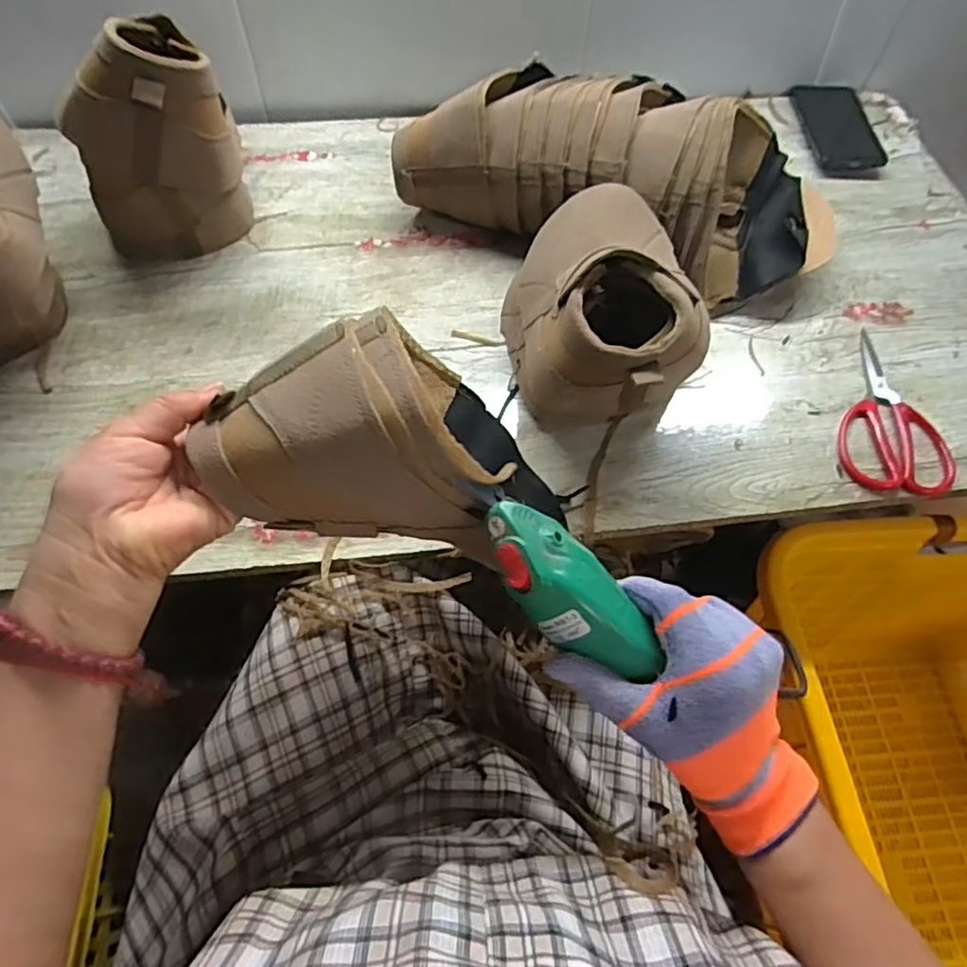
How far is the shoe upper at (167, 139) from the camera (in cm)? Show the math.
Endpoints: (106, 19), (205, 255)
Physical size ~ 23.6 cm
Size in the image = sqrt((205 - 106)**2 + (255 - 19)**2) = 256 px
Focal length ~ 630 px
Depth = focal length * physical size / size in the image = 630 * 23.6 / 256 = 58.1 cm
